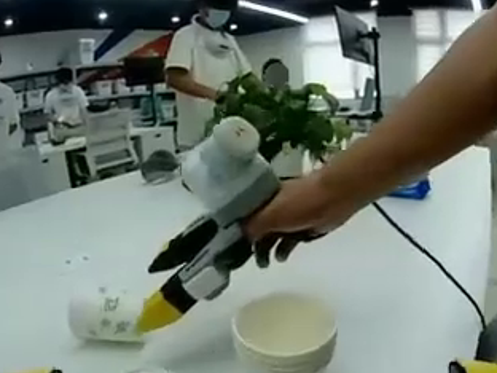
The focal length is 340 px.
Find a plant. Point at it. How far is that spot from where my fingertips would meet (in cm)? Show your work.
Where the fingertips would meet: at (246, 342), depth ≈ 12.4 cm
Plant: at (282, 117), depth ≈ 82.6 cm
Forward = object depth - fingertip depth = 82.6 - 12.4 = 70.2 cm
Right of the fingertips ≈ 7.6 cm
Down from the fingertips ≈ -29.1 cm
Straight-line distance = sqrt(forward^2 + right^2 + down^2) = sqrt(70.2^2 + 7.6^2 + (-29.1)^2) = 76.4 cm
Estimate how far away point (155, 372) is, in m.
0.21
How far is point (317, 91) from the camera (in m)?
0.84
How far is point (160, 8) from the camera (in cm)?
502.9
